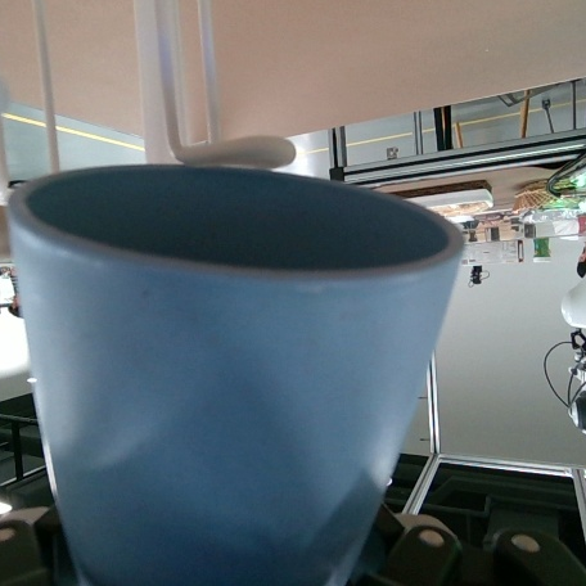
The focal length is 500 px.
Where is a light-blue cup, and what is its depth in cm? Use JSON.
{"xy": [231, 395], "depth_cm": 7.3}
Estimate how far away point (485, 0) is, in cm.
37.2
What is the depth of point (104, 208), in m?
0.109
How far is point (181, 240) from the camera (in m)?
0.124
